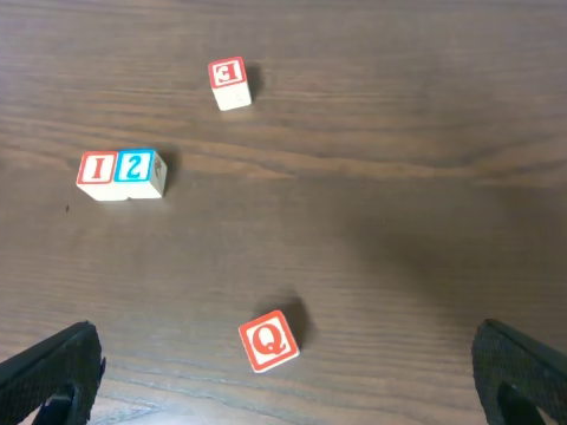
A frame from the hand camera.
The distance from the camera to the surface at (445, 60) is 13.7 in.
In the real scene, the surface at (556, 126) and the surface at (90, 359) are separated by 14.4 in, point to point.
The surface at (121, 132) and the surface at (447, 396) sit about 13.2 in from each other.
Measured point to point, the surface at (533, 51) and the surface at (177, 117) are 12.9 in apart.
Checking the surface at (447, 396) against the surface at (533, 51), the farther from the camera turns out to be the surface at (533, 51).
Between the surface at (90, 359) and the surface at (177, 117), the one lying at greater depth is the surface at (177, 117).
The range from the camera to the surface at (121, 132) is 13.7 in.
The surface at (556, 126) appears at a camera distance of 12.3 in.
